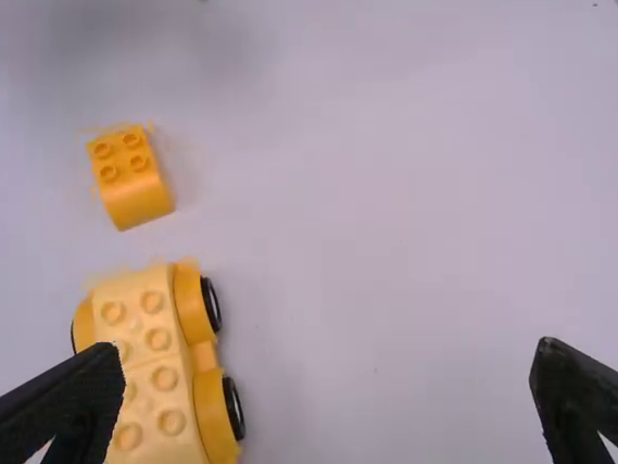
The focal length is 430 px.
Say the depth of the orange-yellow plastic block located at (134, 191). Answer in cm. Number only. 22.7
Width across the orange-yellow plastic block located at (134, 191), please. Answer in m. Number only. 0.032
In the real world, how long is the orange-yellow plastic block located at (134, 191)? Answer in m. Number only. 0.053
